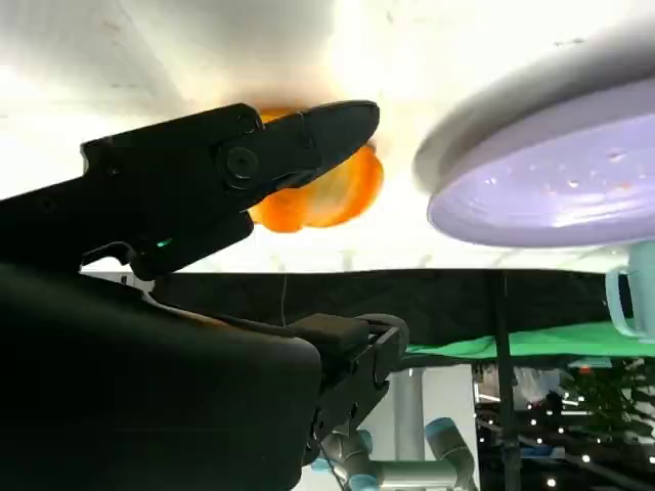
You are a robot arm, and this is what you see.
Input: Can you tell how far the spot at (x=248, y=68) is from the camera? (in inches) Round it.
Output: 6 in
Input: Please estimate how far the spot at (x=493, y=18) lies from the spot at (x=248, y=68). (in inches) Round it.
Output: 3 in
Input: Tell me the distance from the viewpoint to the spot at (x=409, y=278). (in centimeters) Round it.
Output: 81 cm
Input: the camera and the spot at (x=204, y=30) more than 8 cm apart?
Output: yes
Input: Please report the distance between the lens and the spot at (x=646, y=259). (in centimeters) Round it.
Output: 38 cm
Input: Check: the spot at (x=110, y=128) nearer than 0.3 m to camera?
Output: yes
